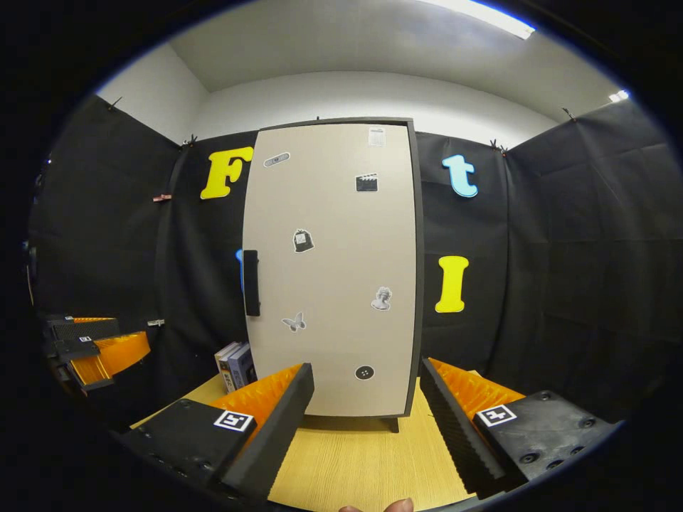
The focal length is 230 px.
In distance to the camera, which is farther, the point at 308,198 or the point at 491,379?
the point at 491,379

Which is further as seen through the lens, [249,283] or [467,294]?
[467,294]

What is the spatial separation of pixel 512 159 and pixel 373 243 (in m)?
1.147

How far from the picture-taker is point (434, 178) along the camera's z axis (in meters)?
0.982

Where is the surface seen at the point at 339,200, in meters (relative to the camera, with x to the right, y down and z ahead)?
(-0.004, -0.109, 0.382)

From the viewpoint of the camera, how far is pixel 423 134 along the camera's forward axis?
0.984 m

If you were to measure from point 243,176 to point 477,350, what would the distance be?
1.524 m

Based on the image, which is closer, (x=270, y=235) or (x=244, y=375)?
(x=270, y=235)

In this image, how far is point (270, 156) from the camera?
385mm

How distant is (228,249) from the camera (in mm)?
909

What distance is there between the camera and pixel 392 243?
377mm

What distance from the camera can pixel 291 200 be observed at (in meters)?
0.384

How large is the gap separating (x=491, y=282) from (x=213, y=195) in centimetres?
142.5

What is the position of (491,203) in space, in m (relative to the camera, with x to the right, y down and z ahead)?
(0.773, -0.321, 0.966)

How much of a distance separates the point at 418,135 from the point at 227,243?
1104mm

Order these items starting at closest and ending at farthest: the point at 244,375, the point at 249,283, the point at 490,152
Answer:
the point at 249,283
the point at 244,375
the point at 490,152

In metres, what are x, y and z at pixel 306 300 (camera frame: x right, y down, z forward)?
(-0.061, 0.086, 0.380)

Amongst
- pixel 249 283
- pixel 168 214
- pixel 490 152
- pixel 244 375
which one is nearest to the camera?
pixel 249 283

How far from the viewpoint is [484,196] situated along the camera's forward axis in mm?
971

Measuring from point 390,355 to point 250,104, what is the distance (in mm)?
1476

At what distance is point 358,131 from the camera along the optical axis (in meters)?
0.385

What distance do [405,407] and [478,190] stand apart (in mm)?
1121

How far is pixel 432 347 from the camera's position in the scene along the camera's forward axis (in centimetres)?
100.0
